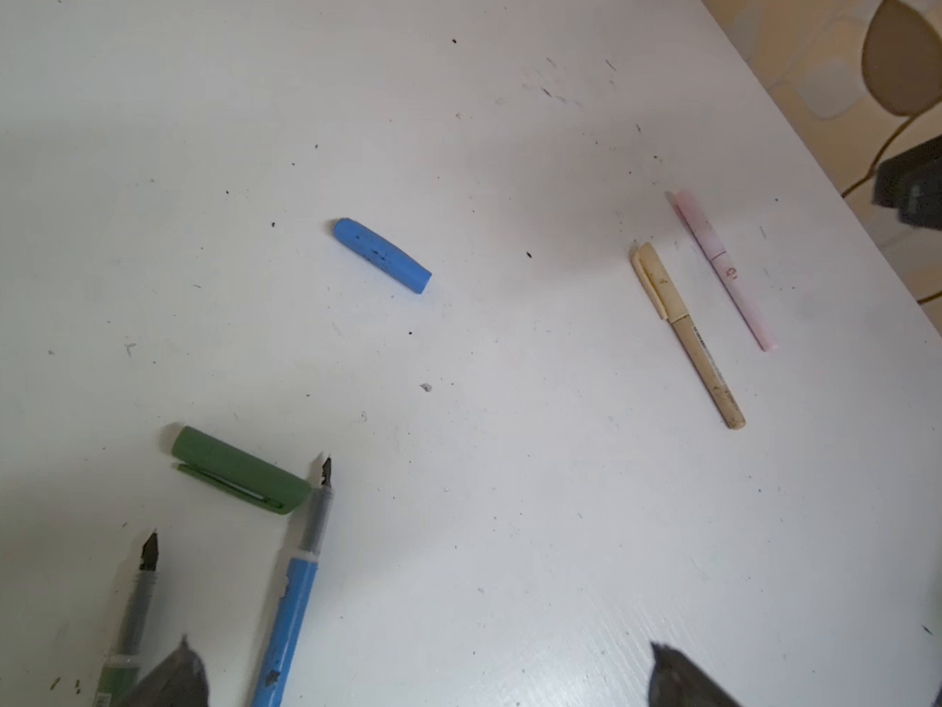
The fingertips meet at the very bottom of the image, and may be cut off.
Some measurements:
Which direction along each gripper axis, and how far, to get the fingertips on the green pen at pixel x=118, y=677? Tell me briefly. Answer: Move 4.2 in left, 2.6 in down and 1.9 in forward.
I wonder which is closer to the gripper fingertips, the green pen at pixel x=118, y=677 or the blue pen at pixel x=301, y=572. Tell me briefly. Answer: The answer is the blue pen.
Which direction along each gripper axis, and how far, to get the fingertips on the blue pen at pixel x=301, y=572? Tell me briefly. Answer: Shift 2.0 in left, 2.2 in down and 3.3 in forward.
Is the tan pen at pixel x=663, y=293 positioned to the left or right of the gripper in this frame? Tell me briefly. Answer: Easy: right.
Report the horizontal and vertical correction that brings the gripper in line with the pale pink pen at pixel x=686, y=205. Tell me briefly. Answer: Move the gripper 8.4 in right and 2.1 in up.
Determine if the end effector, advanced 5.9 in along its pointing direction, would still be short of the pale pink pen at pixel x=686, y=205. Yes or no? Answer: yes
